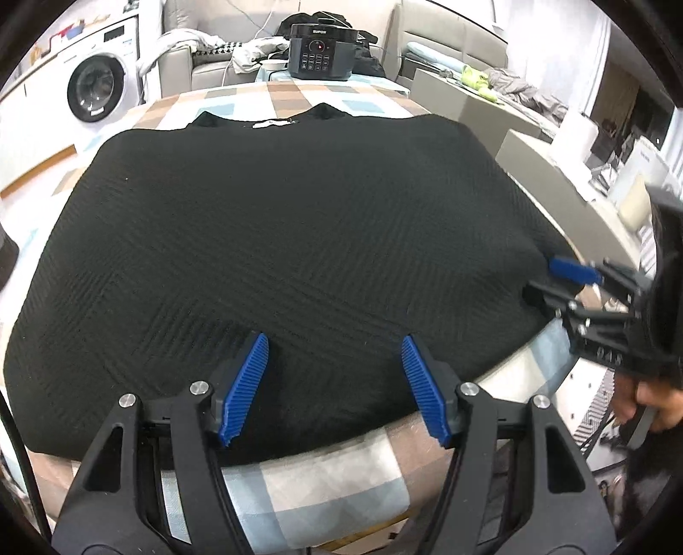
Going straight from the surface at (526, 143) to the surface at (480, 188) covers 25.6 cm.
Checking the surface at (410, 454) against the surface at (526, 143), the farther from the camera turns out to be the surface at (526, 143).
The distance from the surface at (232, 463) to the surface at (172, 280) is 11.4 cm.
The image puts the surface at (416, 83) at a depth of 88.9 cm.
Of the surface at (172, 280) and the surface at (480, 188), the one farther from the camera is the surface at (480, 188).
Ranking the surface at (232, 463) and the surface at (386, 188) by depth, the farther comes out as the surface at (386, 188).
Measured point to point, the surface at (410, 454) and the surface at (386, 188) are 21.2 cm apart.
